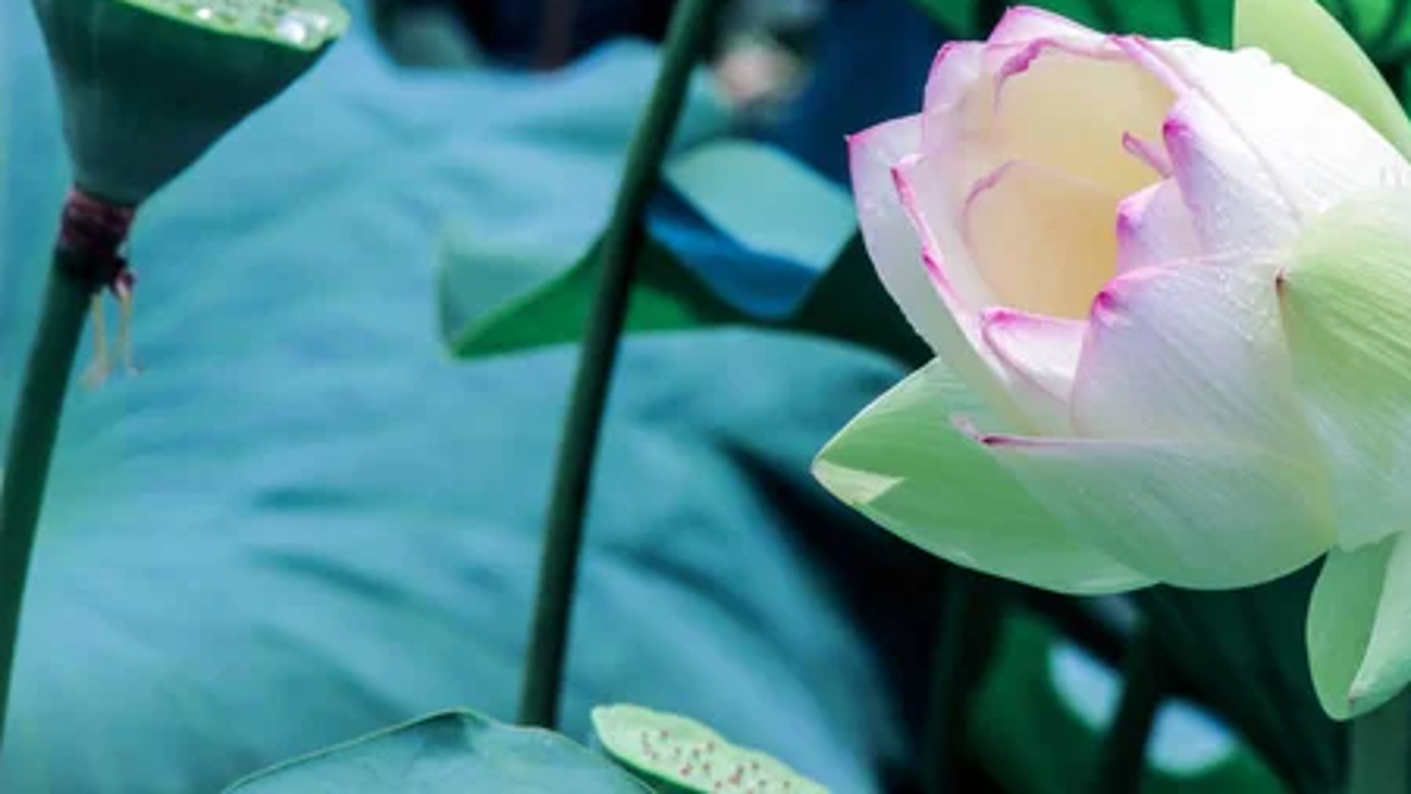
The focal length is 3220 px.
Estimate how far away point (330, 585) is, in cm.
129.7
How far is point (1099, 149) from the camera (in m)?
0.677
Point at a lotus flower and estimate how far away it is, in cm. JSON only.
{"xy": [1180, 327], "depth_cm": 62.3}
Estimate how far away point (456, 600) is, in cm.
132.2
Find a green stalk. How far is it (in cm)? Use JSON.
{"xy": [634, 224], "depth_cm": 100.2}
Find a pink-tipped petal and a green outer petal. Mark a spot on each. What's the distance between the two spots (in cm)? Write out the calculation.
Pink-tipped petal: at (1177, 506), depth ~ 63.4 cm
Green outer petal: at (1390, 359), depth ~ 64.7 cm
Gap in the image plane ~ 5.2 cm
Depth gap = 64.7 - 63.4 = 1.3 cm
Straight-line distance = sqrt(gap in the image plane**2 + depth gap**2) = sqrt(5.2**2 + 1.3**2) = 5.4 cm
